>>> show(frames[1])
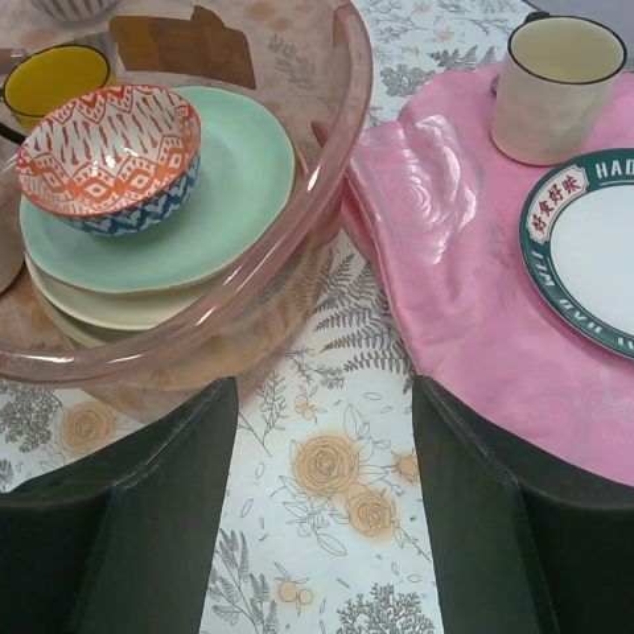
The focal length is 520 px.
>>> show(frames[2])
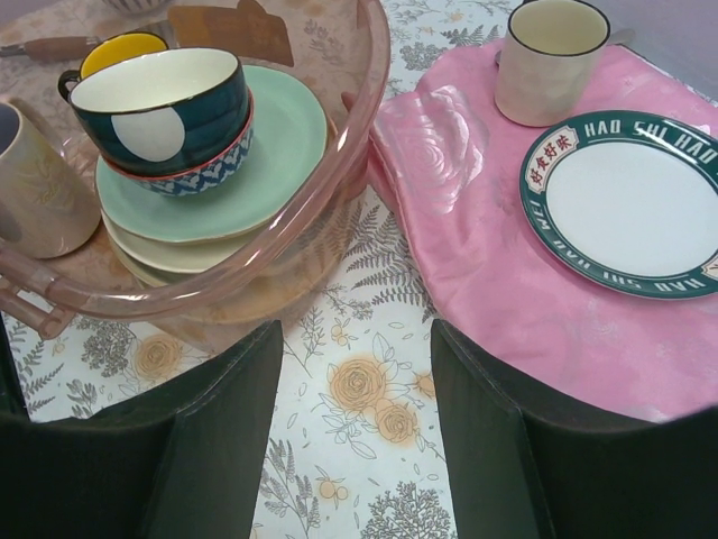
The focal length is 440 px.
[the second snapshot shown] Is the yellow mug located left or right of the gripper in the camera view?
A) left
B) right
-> A
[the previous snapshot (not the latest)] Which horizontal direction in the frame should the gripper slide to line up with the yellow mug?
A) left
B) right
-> A
